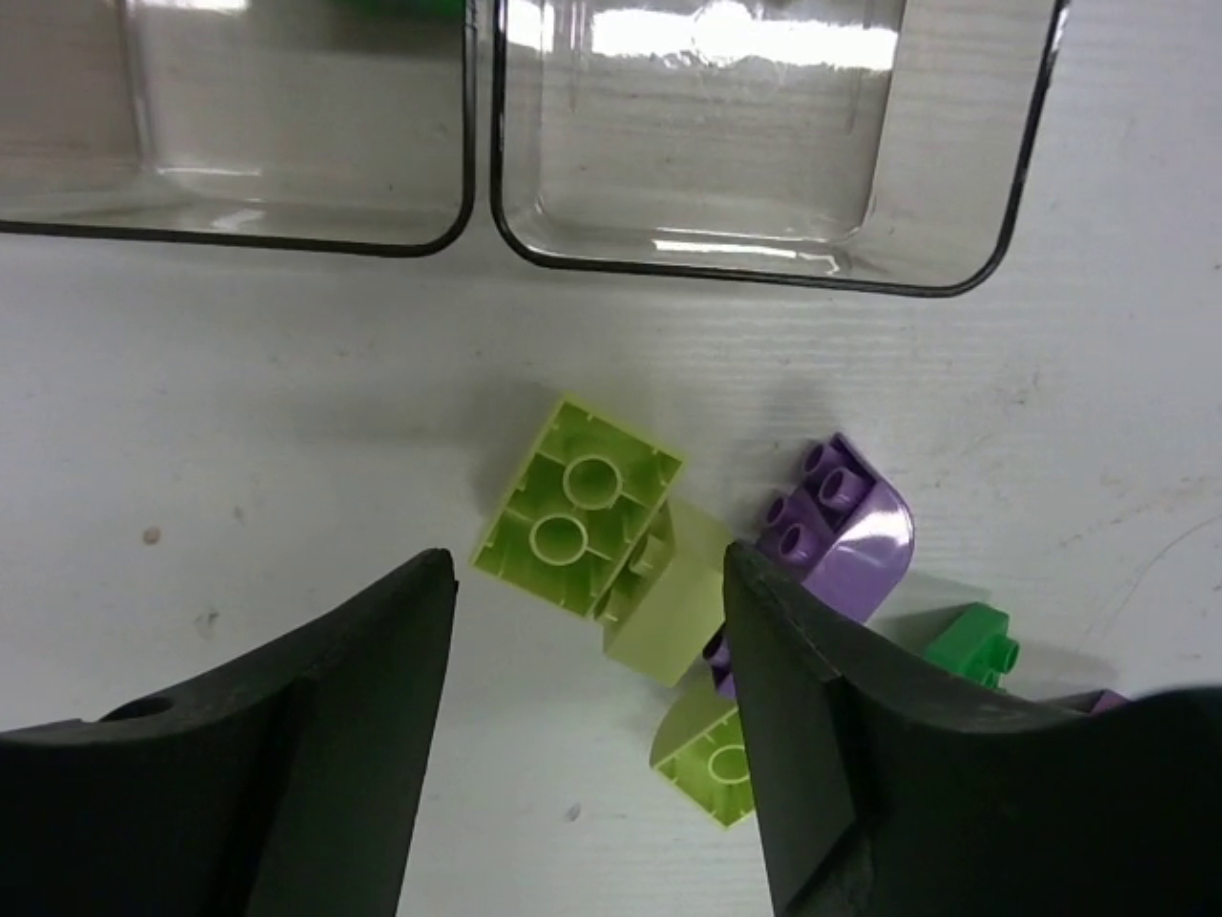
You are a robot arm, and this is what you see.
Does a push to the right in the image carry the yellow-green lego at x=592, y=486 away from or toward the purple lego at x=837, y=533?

toward

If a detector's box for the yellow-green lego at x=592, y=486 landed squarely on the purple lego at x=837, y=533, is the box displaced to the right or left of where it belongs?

right

